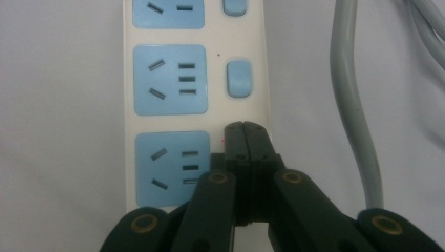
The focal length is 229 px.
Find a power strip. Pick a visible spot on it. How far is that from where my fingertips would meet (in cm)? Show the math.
Where the fingertips would meet: at (240, 139), depth ≈ 11.2 cm
Power strip: at (197, 105), depth ≈ 10.9 cm
Ahead = object depth − fingertip depth = 10.9 − 11.2 = -0.3 cm
Right of the fingertips ≈ -2.1 cm
Down from the fingertips ≈ -1.6 cm
Total distance = √(ahead² + right² + down²) = √((-0.3)² + (-2.1)² + (-1.6)²) = 2.7 cm
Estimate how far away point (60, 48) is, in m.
0.132
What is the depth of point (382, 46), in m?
0.159
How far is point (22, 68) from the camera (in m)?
0.128
